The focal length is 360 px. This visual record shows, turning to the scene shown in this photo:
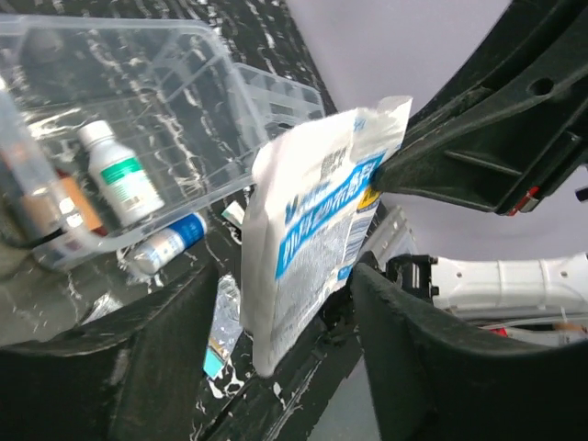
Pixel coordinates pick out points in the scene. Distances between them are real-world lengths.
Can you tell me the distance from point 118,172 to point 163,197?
0.080 m

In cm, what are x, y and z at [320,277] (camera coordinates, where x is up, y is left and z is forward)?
(-2.7, -1.6, 17.6)

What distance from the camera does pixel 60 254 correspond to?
0.292 m

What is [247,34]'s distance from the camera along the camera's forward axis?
0.590 metres

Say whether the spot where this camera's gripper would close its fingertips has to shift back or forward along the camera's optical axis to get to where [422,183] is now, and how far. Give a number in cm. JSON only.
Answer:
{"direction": "forward", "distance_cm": 2.3}

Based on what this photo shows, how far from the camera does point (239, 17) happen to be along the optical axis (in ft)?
1.917

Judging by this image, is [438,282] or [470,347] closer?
[470,347]

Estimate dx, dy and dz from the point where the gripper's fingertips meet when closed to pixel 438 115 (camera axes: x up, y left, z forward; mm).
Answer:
(69, -72, 17)

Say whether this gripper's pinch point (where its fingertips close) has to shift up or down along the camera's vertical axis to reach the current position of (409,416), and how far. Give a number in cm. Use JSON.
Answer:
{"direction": "down", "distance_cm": 2.2}

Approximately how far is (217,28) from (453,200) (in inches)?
19.45

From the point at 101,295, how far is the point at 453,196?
31.4 cm

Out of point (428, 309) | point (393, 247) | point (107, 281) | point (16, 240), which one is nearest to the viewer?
point (428, 309)

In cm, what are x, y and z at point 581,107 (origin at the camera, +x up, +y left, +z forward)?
(5.1, -12.9, 15.6)

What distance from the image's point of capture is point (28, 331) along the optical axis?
11.51 inches

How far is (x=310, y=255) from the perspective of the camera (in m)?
0.157

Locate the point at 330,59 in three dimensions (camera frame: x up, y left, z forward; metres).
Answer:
(0.342, -0.090, 0.748)

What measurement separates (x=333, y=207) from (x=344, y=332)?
44.1 centimetres

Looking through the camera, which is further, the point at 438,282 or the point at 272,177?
the point at 438,282

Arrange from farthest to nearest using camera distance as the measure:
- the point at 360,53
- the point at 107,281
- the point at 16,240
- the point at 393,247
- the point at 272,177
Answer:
the point at 393,247 > the point at 360,53 > the point at 107,281 > the point at 16,240 > the point at 272,177

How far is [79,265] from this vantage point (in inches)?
13.06

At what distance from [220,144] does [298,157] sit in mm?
386

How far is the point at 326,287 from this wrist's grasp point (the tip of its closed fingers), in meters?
0.047

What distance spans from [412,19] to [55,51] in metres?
0.593

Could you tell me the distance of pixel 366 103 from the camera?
2.467 feet

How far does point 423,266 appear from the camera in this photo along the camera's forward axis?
52.0cm

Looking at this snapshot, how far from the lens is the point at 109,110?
0.388 metres

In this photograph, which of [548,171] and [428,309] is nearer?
[428,309]
